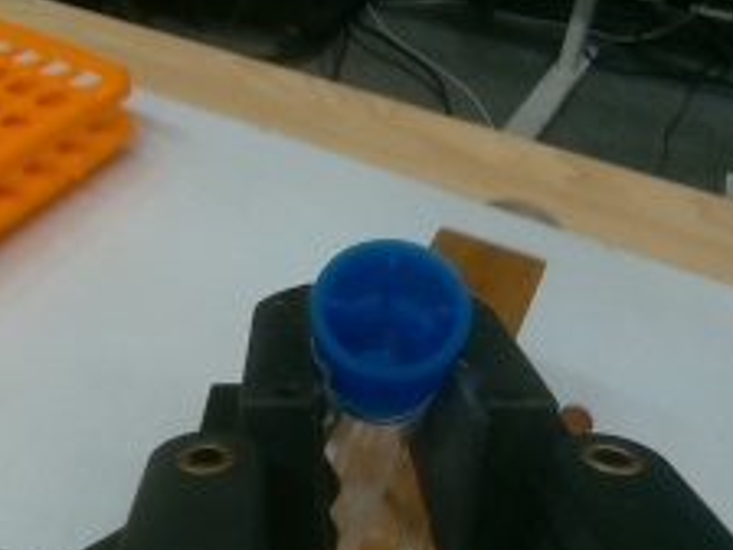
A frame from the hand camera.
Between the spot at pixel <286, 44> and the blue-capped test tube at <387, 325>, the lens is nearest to the blue-capped test tube at <387, 325>.
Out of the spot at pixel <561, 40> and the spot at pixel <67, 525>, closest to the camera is the spot at pixel <67, 525>.
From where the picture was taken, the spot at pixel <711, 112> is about 165 cm away.
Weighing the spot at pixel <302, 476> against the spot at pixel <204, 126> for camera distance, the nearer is the spot at pixel <302, 476>.
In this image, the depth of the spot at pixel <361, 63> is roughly 175 cm.
